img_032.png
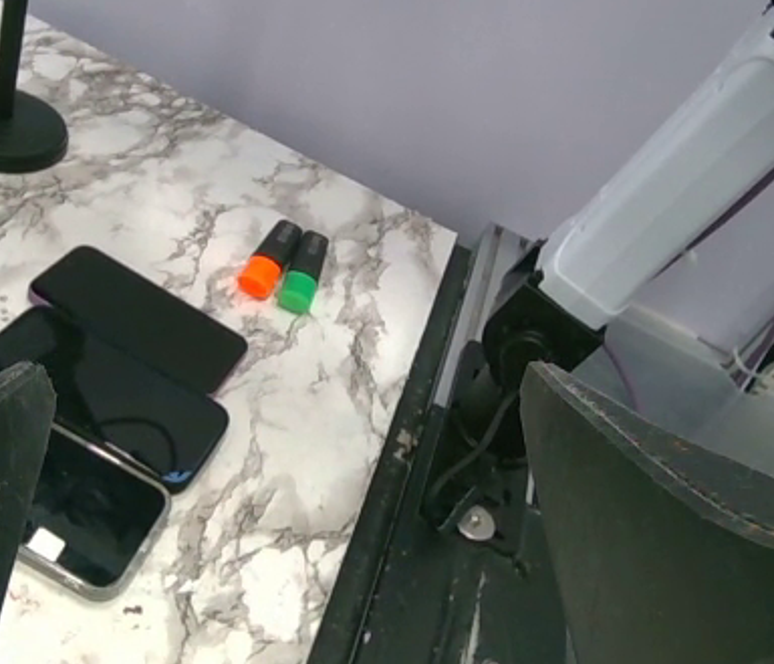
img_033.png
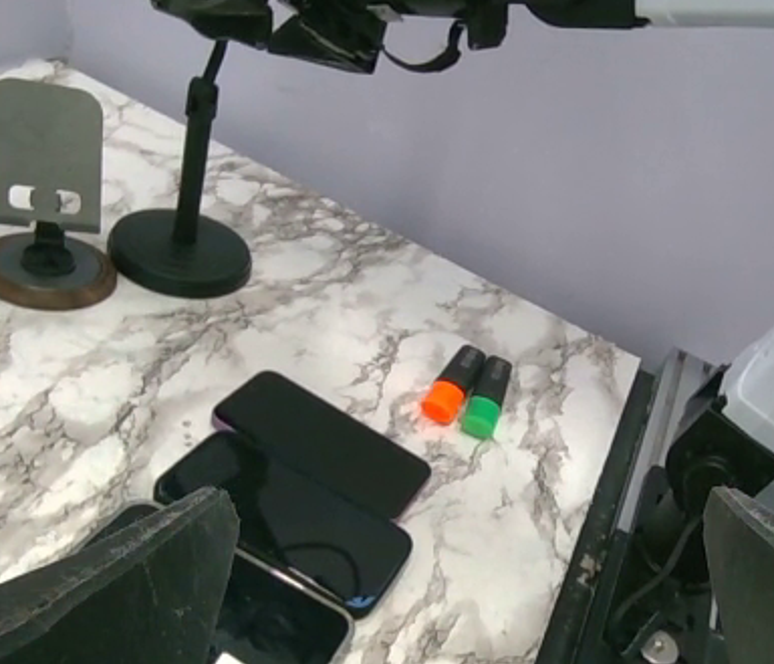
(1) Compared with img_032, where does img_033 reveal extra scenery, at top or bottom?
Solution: Top.
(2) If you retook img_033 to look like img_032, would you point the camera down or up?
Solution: Down.
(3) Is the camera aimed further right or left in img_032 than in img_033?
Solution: Right.
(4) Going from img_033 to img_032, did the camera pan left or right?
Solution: Right.
